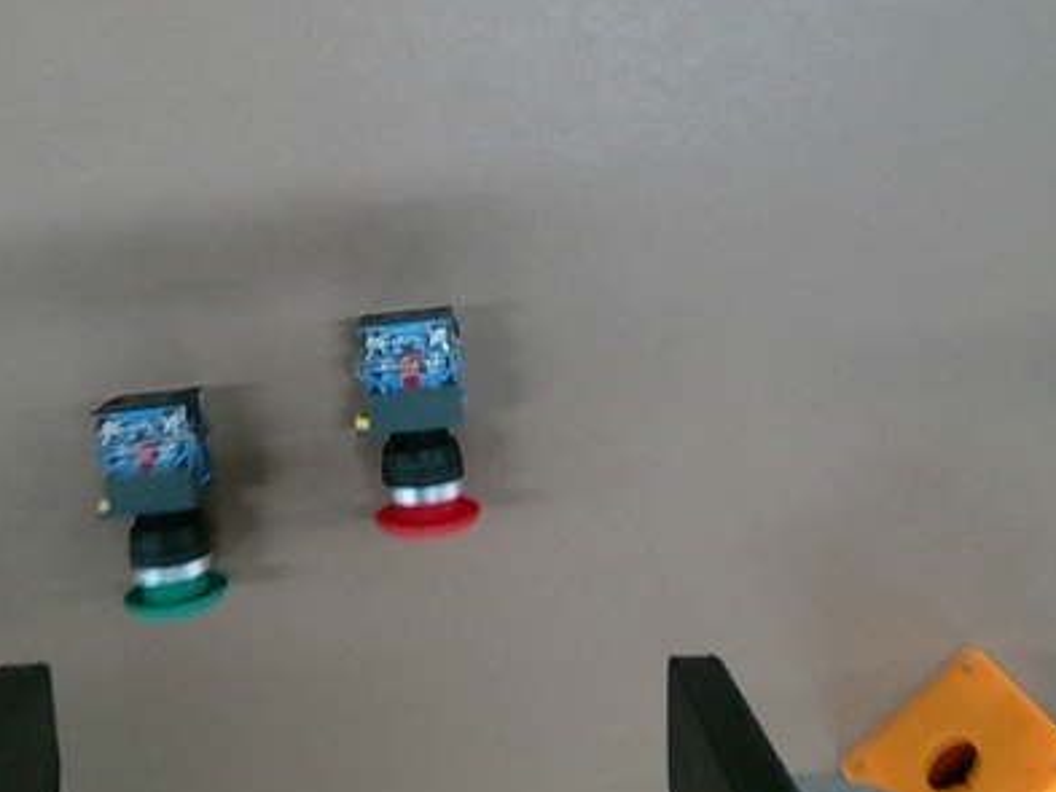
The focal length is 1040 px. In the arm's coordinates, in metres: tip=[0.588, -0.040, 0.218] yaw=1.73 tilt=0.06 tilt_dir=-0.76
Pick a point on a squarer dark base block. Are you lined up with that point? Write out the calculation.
Squarer dark base block: pixel (412, 361)
Where the gripper would land: (420, 383)
Error right in the image ≈ -0.003 m
Error up in the image ≈ 0.009 m
Image right, in the arm's axes = (cos(yaw), sin(yaw)) = (cos(1.73), sin(1.73)) = (-0.159, 0.987)
Image up, in the arm's axes = (-sin(yaw), cos(yaw)) = (-0.987, -0.159)
Move = error right × image right + error up × image up = -0.003 × (-0.159, 0.987) + 0.009 × (-0.987, -0.159) = (-0.008, -0.004) m
Goal = tip + move = (0.588, -0.040) + (-0.008, -0.004) = (0.580, -0.044) m
Distance to move = √((-0.008)² + (-0.004)²) = 0.009 m
Lined up (within 0.02 m)? 0.009 < 0.02, so yes
